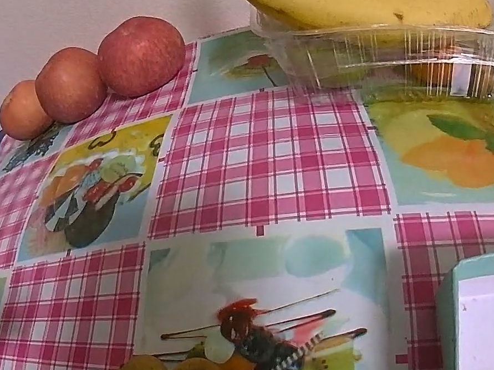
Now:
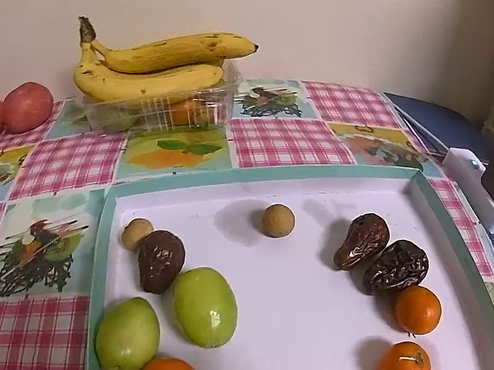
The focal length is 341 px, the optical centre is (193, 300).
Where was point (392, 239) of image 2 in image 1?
out of view
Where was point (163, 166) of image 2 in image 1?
[481, 183]
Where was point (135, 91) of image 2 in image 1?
[382, 13]
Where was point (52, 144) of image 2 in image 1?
[210, 112]
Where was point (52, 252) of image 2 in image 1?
out of view
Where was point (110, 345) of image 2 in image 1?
out of view
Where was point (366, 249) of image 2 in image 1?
out of view
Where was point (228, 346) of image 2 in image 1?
out of view
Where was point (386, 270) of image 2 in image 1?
out of view
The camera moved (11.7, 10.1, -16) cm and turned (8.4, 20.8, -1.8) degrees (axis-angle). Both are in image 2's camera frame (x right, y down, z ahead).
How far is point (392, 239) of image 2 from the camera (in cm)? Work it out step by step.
Match in image 1: out of view, so can't triangulate
Estimated depth ≈ 25.7 cm
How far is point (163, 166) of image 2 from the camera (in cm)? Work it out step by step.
Match in image 1: (481, 183)
Lens distortion: too large to triangulate
Estimated depth ≈ 32.0 cm
